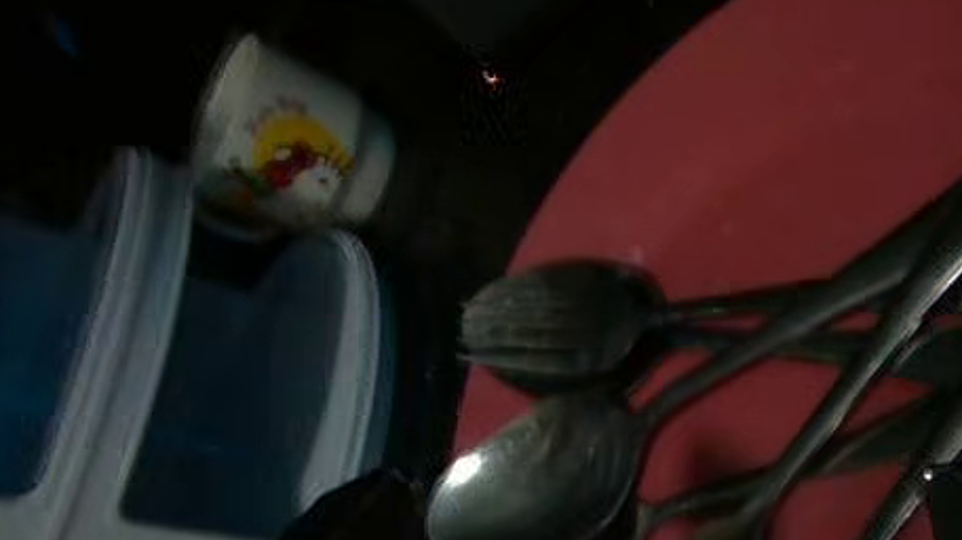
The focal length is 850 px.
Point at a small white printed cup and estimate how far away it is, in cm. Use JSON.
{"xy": [287, 142], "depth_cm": 41.3}
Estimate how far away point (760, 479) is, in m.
0.181
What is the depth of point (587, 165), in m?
0.252
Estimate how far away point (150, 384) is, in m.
0.309
